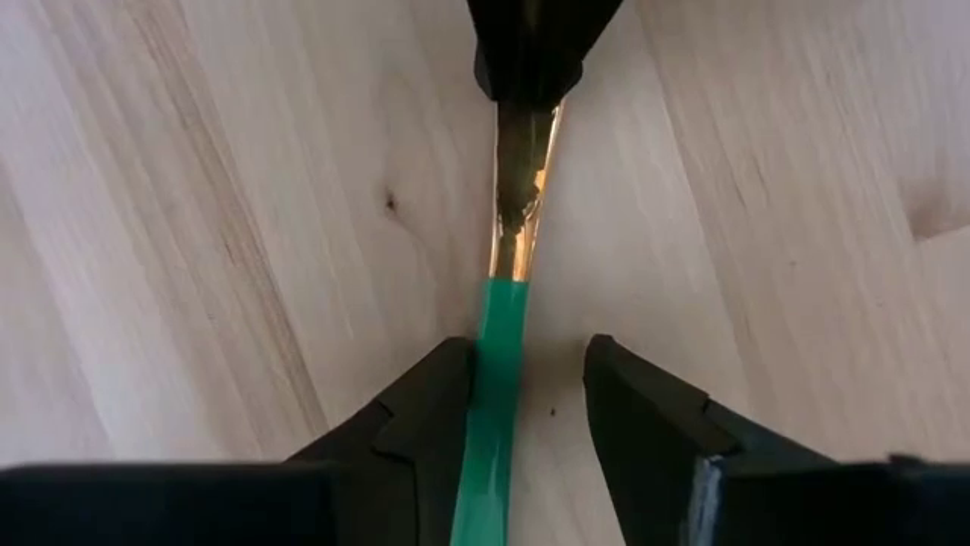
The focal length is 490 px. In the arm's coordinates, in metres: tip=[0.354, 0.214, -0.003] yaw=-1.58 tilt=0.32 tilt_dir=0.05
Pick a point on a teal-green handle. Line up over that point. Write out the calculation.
Teal-green handle: at (493, 396)
Going straight down, the gripper lands at: (531, 354)
Offset right in the picture ~ -0.008 m
Offset up in the picture ~ -0.008 m
Picture right, in the arm's axes = (cos(yaw), sin(yaw)) = (cos(-1.58), sin(-1.58)) = (-0.009, -1.000)
Picture up, in the arm's axes = (-sin(yaw), cos(yaw)) = (1.000, -0.009)
Move = offset right * picture right + offset up * picture up = -0.008 * (-0.009, -1.000) + (-0.008) * (1.000, -0.009) = (-0.008, 0.008) m
Goal = tip + move = (0.354, 0.214) + (-0.008, 0.008) = (0.346, 0.222) m
Length of the move = sqrt((-0.008)**2 + 0.008**2) = 0.011 m
Lined up already (within 0.02 m)? 0.011 < 0.02, so yes
